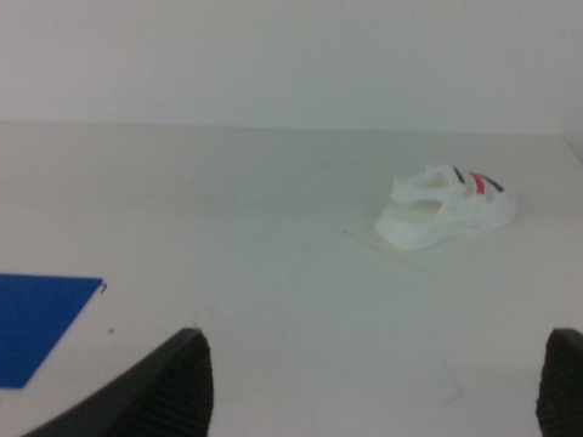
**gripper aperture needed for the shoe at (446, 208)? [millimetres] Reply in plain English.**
Edge to edge, the shoe at (446, 208) spans 60mm.

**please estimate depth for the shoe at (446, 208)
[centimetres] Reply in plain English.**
From where the picture was taken, the shoe at (446, 208) is about 43.2cm away.

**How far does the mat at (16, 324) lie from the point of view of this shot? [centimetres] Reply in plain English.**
The camera sees the mat at (16, 324) at a depth of 35.1cm.

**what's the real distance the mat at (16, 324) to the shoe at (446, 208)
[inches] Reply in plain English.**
Taking depth into account, the mat at (16, 324) and the shoe at (446, 208) are 12.1in apart.

